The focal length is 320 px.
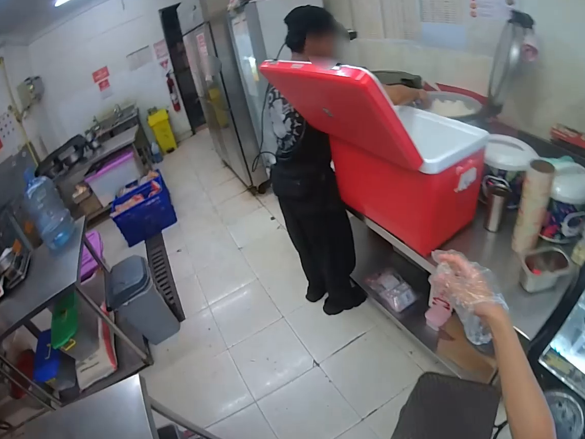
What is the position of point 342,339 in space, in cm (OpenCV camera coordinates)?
(26.1, 66.3, 163.9)

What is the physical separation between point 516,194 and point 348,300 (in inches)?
41.84

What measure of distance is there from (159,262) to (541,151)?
2865 millimetres

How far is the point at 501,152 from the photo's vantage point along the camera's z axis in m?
0.944

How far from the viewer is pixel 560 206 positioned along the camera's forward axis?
744mm

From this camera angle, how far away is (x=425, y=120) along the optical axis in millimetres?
996

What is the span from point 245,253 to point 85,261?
4.533 ft

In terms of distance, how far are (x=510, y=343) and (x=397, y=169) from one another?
1.692 feet

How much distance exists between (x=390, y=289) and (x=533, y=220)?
925 millimetres

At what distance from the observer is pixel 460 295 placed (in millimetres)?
397

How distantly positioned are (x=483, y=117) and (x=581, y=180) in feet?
1.624

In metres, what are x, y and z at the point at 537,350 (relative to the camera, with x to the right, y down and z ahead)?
(0.936, 0.519, 0.870)

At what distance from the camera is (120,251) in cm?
273.1

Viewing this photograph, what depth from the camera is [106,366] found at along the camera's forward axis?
1.622 metres

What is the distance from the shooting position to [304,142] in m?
1.098

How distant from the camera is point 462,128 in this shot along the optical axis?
0.898m

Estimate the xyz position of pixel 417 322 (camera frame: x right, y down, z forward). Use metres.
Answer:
(0.606, 0.516, 1.413)

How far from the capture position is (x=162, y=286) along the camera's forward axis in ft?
7.489
